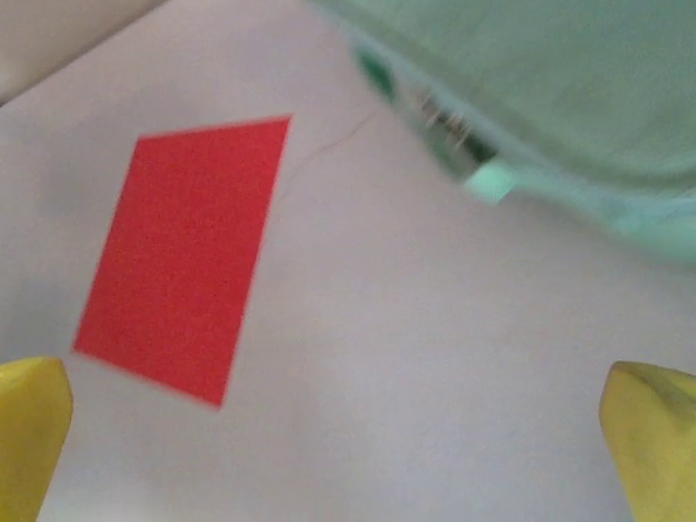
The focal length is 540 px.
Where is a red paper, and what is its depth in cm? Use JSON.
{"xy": [162, 317], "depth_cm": 39.0}
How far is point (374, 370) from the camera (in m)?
0.271
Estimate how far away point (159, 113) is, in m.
0.493
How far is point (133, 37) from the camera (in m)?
0.585
